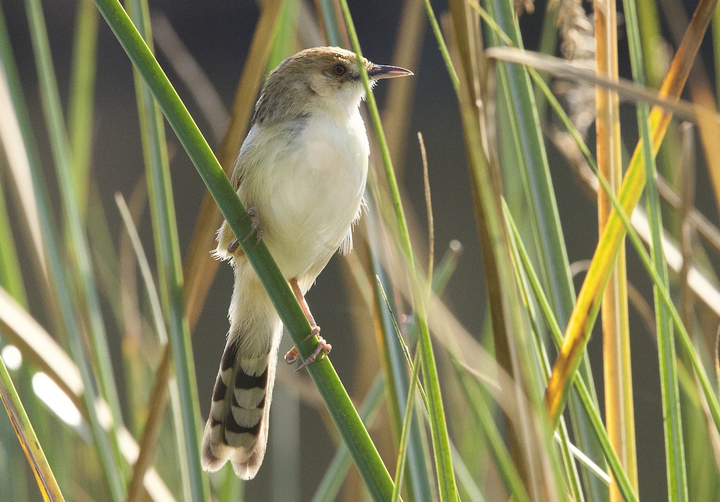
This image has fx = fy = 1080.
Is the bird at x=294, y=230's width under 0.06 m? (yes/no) yes
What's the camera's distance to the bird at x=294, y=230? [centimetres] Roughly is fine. 29 cm
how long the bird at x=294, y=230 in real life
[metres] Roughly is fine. 0.12 m
